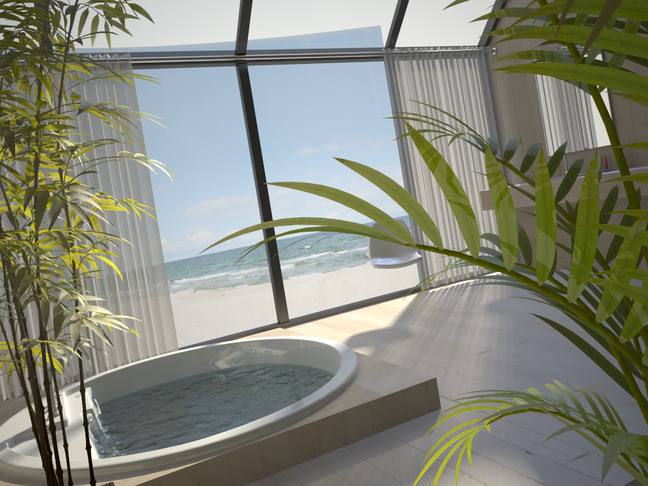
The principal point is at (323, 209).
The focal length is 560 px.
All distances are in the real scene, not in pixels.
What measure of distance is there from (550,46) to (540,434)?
3778 millimetres

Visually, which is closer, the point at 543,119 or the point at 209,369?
the point at 209,369

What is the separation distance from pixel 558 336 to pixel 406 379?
3.65ft

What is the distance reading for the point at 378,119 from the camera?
15.4 meters

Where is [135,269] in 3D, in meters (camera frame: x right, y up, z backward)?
(-1.25, -0.40, -3.71)

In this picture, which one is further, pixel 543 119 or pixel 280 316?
pixel 543 119

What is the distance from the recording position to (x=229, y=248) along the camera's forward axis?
1452cm

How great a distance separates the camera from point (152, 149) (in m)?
14.0

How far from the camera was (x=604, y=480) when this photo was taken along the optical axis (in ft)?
5.06

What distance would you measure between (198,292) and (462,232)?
14242 millimetres

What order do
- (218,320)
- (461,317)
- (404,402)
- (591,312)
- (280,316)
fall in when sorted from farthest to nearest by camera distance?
1. (218,320)
2. (280,316)
3. (461,317)
4. (404,402)
5. (591,312)

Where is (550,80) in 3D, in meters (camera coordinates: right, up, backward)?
(1.93, 1.10, -4.77)

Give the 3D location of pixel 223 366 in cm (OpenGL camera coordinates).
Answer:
(-59, -93, -331)

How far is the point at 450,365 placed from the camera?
2743 mm

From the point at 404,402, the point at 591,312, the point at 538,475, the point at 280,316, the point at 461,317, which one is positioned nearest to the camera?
the point at 591,312

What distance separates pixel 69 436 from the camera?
2244 millimetres

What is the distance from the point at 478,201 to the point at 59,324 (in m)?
4.40

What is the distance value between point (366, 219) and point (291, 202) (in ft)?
6.91

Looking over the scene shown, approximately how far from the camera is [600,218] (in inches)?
28.7

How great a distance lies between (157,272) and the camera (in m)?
3.82

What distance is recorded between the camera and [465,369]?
104 inches

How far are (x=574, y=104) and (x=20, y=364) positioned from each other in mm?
4475

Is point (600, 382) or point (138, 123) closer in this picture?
point (600, 382)
